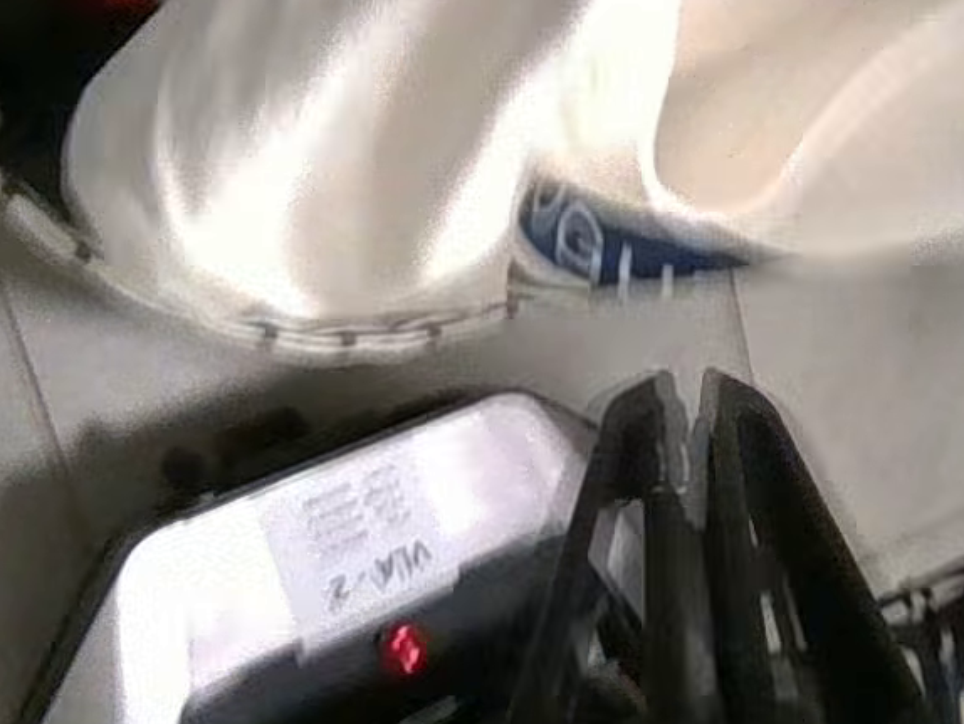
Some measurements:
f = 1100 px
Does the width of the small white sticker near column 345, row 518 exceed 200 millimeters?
Nope
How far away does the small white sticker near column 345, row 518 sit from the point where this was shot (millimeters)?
Around 602 millimeters
